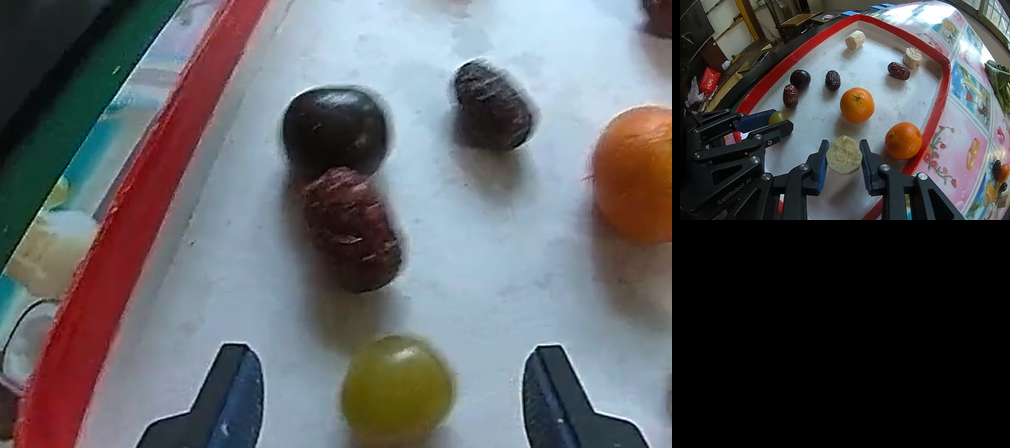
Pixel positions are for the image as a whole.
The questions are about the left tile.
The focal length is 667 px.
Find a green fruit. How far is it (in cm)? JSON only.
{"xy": [397, 390], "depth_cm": 13.2}
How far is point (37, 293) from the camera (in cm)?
16.3
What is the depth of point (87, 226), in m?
0.17
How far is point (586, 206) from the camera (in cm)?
18.1
